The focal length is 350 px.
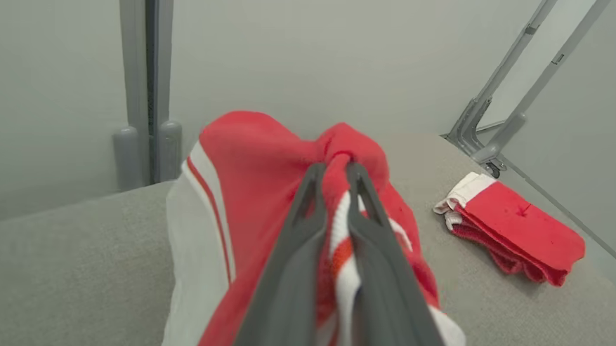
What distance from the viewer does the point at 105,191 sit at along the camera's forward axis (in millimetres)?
631

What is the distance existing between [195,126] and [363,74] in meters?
0.35

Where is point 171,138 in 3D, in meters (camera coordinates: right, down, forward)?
(-0.234, -0.059, 0.617)

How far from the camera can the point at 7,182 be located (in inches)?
21.24

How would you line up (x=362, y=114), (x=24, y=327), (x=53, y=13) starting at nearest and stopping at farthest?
(x=24, y=327), (x=53, y=13), (x=362, y=114)

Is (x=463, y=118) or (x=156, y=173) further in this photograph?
(x=463, y=118)

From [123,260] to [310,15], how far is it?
1.488 ft

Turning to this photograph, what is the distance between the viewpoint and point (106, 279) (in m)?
0.31

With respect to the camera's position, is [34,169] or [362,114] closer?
[34,169]

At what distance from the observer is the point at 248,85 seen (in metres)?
0.62

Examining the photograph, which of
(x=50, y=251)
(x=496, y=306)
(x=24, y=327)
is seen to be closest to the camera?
(x=24, y=327)

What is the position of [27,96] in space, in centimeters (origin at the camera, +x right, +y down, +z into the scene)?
(-36.5, -10.0, 47.1)

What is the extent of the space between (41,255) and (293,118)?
48.6 centimetres

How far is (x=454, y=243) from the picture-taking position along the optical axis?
0.42 metres

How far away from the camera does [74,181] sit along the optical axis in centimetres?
59.2

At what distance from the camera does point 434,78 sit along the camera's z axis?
83.4 centimetres

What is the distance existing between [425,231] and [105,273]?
1.115 ft

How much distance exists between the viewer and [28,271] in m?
0.31

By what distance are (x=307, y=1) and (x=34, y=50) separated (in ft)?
1.23

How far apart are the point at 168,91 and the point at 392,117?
0.54m

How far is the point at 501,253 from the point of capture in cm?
41.3

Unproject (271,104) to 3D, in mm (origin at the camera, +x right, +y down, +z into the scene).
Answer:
(-69, -133, 672)

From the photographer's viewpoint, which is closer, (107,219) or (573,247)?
(107,219)
